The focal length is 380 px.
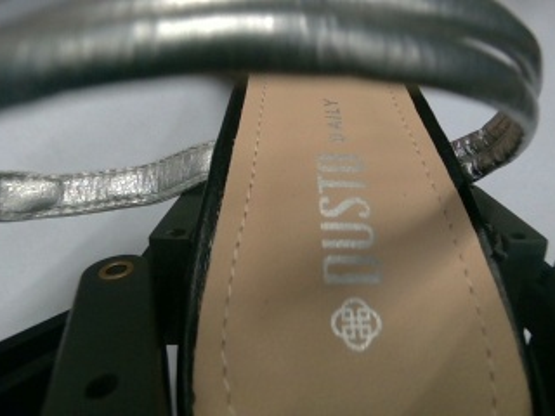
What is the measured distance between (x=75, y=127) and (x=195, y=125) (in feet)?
0.127

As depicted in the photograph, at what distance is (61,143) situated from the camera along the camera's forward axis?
0.127m

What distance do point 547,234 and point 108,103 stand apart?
158 millimetres

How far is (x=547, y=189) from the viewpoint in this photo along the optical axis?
0.130 metres

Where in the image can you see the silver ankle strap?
(243, 35)

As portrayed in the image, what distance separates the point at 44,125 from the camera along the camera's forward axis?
130mm

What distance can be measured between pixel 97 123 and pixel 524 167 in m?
0.153

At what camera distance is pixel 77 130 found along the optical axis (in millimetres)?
129

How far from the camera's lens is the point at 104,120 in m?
0.132

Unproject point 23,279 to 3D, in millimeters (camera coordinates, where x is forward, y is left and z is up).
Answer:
(109, 69, -20)

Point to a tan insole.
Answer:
(347, 260)

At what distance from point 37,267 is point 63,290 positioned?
0.034ft

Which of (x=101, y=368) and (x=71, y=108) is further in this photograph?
(x=71, y=108)

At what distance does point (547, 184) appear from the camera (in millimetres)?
131

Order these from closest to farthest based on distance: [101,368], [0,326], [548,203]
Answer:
1. [101,368]
2. [0,326]
3. [548,203]

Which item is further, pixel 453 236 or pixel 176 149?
pixel 176 149

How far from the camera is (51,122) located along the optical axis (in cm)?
13.0

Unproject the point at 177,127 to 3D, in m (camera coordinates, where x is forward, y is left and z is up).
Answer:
(0.132, 0.034, 0.028)

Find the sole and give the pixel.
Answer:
(339, 234)

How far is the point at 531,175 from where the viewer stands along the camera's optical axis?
0.434 ft
